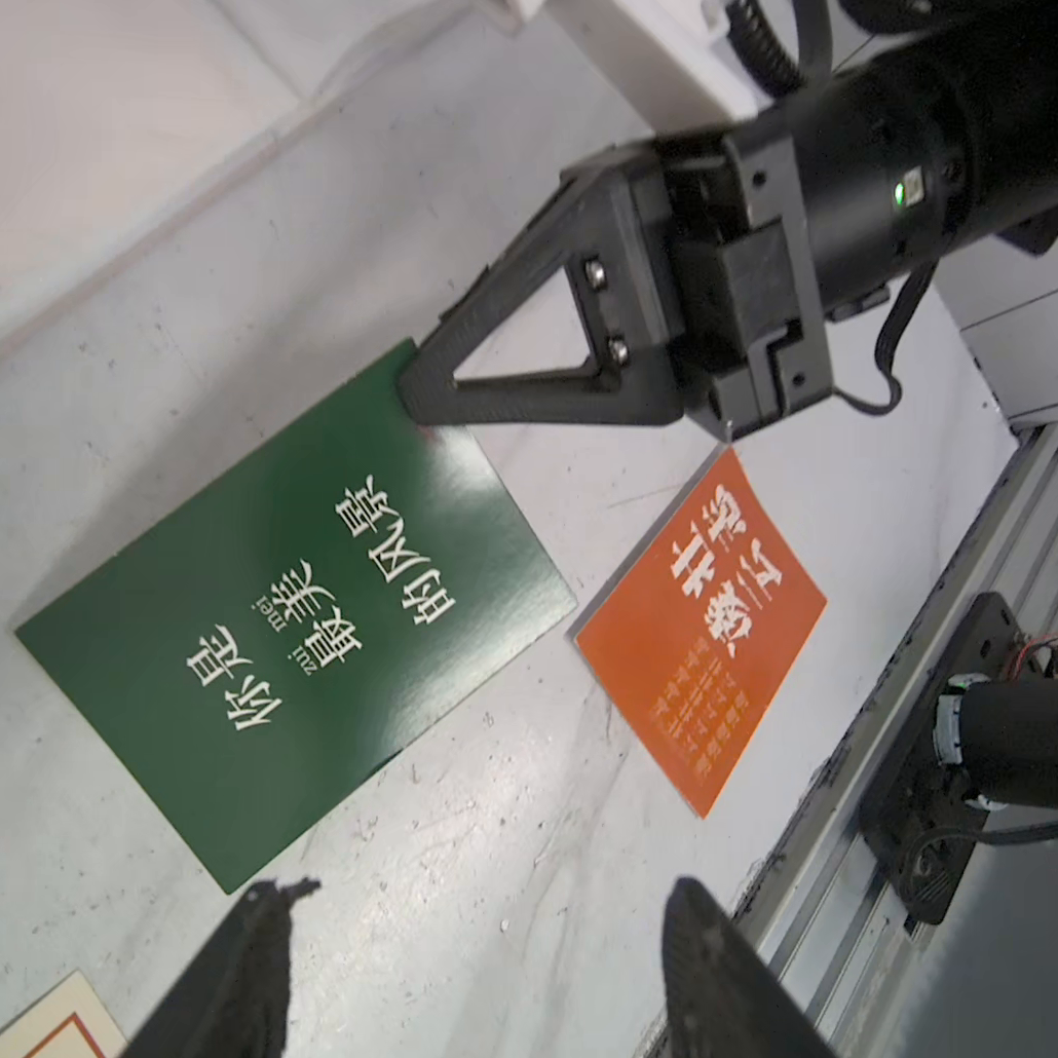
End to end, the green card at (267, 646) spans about 13.7 cm.
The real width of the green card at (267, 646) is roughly 9.5 cm.
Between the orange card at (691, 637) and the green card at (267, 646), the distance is 20.3 cm.
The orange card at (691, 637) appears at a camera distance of 32.3 cm.
